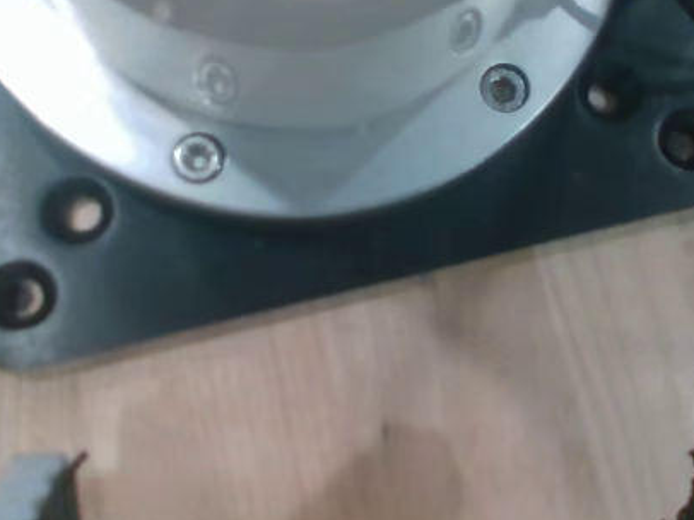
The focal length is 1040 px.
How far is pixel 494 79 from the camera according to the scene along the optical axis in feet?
0.60

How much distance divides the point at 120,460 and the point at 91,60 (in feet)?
0.23

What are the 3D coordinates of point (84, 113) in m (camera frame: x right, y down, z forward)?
(-0.043, -0.024, 0.176)

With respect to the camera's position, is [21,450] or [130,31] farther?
[21,450]

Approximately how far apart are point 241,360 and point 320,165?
39mm

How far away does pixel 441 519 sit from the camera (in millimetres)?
188

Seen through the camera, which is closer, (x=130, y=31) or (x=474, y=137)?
(x=130, y=31)

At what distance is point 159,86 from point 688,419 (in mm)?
112

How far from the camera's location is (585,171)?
0.19m

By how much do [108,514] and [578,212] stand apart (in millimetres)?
99

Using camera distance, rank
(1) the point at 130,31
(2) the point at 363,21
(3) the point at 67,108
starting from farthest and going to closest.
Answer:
(3) the point at 67,108 > (1) the point at 130,31 > (2) the point at 363,21

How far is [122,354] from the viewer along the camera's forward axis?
7.41 inches

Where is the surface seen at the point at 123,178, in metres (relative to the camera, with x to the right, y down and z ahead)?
(-0.037, -0.014, 0.177)

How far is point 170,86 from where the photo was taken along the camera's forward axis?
171 millimetres

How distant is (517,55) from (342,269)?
49 millimetres

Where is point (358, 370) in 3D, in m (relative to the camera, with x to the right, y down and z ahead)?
(0.002, 0.020, 0.190)

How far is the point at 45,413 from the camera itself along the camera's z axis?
187 mm

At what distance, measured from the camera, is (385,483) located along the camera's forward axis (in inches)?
7.42

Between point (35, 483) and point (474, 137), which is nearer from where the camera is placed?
point (35, 483)

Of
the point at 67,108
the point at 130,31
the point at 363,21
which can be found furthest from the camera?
the point at 67,108

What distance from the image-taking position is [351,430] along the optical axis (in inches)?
7.44

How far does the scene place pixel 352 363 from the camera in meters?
0.19

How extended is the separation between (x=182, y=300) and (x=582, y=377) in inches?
2.92
